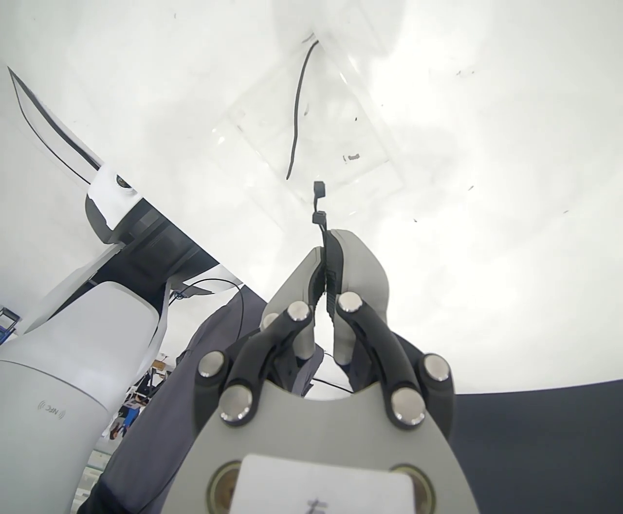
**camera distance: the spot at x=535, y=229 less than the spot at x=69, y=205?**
Yes.

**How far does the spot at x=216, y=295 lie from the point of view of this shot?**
Roughly 1787 mm.

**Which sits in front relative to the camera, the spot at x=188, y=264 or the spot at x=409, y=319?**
The spot at x=409, y=319.

